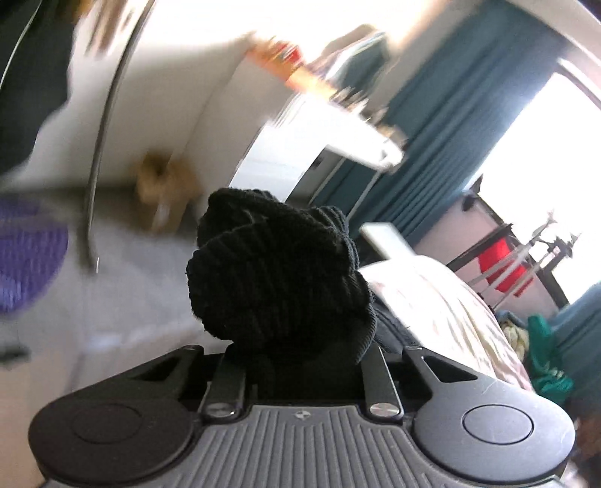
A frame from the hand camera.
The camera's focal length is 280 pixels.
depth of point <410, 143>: 1782mm
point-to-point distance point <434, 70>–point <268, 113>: 1555mm
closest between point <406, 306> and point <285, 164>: point <406, 306>
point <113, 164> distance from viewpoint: 985mm
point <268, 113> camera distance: 889mm
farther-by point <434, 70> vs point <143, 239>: 517mm
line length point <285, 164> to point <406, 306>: 880mm
